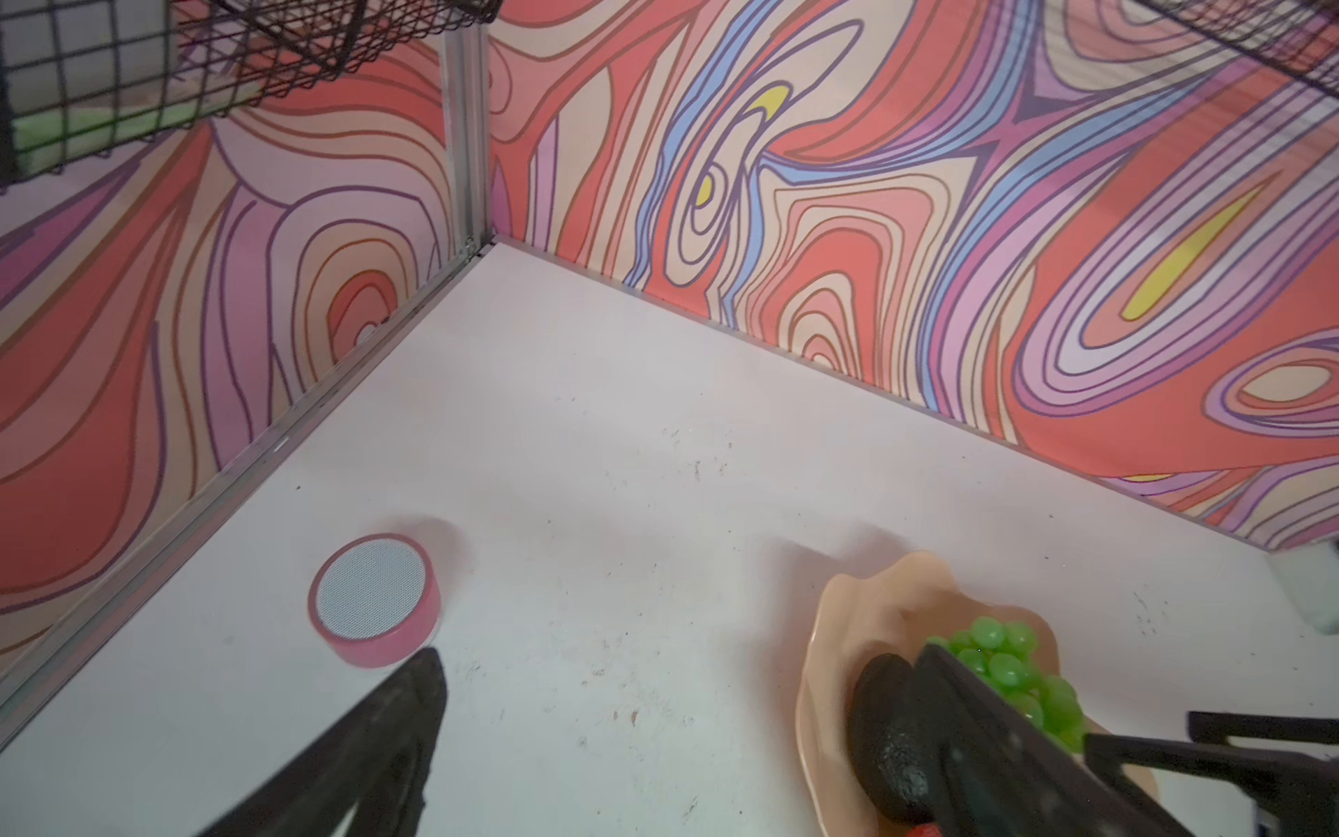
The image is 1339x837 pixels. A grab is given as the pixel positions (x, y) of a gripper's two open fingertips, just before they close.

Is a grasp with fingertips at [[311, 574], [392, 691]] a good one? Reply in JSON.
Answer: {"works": true}

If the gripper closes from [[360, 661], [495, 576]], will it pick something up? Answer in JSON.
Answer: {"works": false, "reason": "finger_hits_object"}

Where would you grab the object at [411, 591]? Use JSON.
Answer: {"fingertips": [[305, 652], [450, 566]]}

